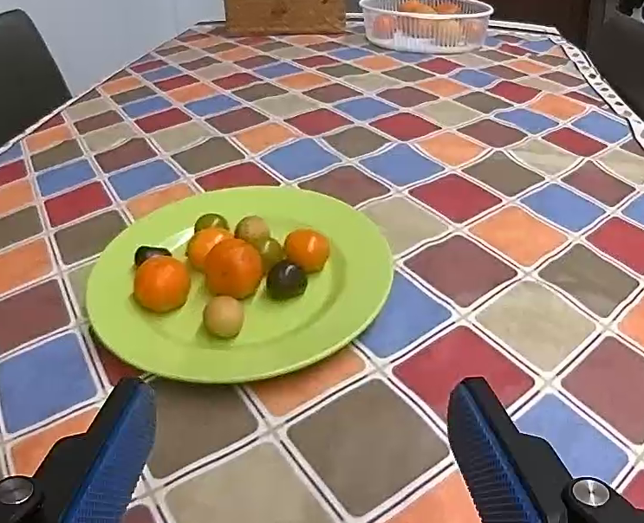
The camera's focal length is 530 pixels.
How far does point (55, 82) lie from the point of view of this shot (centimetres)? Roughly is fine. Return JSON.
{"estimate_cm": 121}

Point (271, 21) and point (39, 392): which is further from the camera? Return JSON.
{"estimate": "point (271, 21)"}

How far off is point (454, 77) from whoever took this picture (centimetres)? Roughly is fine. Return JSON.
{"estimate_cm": 78}

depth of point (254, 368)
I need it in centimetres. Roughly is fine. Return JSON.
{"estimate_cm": 30}

